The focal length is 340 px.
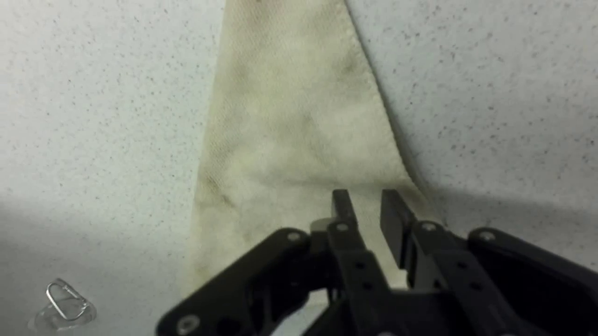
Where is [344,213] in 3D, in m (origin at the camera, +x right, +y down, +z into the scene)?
(0.018, 0.019, 0.142)

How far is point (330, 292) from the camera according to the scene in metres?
0.119

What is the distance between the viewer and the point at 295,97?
22.2cm

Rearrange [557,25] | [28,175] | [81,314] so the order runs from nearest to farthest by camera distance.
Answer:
1. [557,25]
2. [28,175]
3. [81,314]

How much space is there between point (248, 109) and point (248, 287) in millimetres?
159

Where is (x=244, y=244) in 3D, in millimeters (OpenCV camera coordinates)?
(-46, 63, 282)

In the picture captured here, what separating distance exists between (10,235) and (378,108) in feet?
1.426

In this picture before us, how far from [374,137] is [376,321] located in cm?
15.4

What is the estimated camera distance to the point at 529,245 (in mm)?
115

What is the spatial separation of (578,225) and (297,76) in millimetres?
191

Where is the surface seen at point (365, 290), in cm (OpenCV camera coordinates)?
(1.7, 3.1, 8.8)

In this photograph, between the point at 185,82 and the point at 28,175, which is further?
the point at 28,175

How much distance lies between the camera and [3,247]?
0.408 meters

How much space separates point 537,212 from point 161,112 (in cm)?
26.4

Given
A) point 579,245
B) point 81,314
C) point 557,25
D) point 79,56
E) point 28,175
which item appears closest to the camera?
point 557,25

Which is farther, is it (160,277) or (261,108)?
(160,277)

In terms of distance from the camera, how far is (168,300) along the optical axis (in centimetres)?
35.1

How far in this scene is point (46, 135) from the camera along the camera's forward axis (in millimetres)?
307

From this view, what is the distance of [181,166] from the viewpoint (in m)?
0.275

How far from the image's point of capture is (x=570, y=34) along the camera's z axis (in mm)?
168

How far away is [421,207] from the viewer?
22.3 centimetres

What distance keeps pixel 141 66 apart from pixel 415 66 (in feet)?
0.622

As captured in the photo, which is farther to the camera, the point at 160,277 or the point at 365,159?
the point at 160,277
